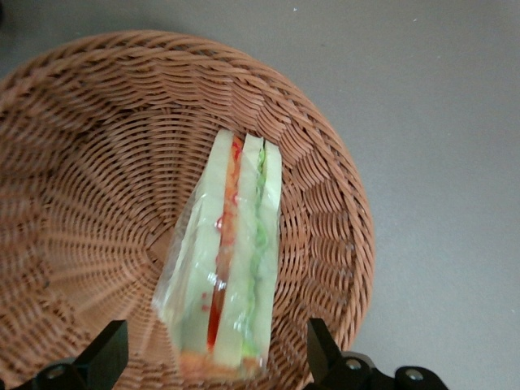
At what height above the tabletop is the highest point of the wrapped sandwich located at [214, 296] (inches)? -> 5.2in
